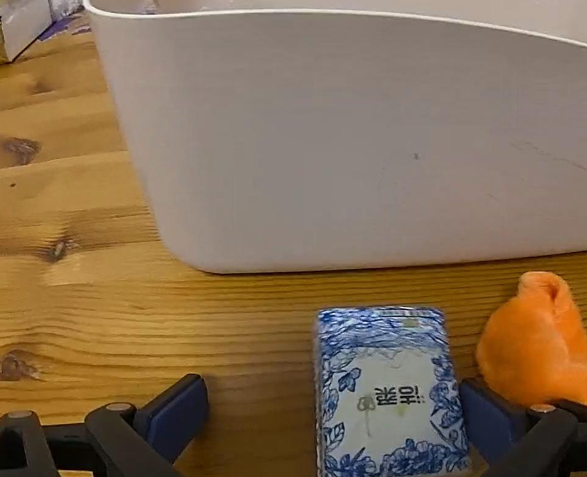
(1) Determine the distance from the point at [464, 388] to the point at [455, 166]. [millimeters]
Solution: Roughly 71 millimeters
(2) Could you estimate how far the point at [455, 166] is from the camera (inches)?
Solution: Roughly 5.5 inches
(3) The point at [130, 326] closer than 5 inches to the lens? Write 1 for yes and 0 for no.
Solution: 0
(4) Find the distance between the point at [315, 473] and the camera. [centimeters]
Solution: Roughly 13.9 centimeters
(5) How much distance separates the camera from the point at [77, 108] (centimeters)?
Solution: Roughly 29.2 centimeters
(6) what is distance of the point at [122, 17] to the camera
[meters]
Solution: Roughly 0.099 meters
